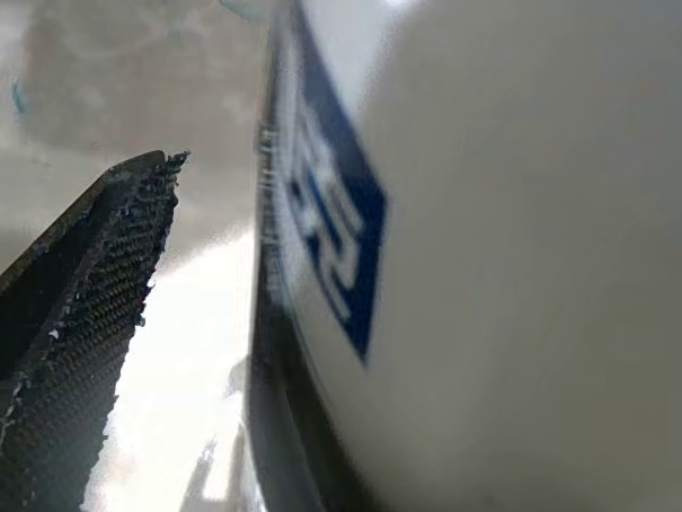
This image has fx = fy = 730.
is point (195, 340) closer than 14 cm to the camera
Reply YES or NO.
NO
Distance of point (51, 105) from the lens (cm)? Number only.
30.5
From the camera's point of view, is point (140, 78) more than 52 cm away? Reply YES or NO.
NO
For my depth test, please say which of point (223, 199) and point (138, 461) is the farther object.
point (223, 199)
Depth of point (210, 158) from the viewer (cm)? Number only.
30.2
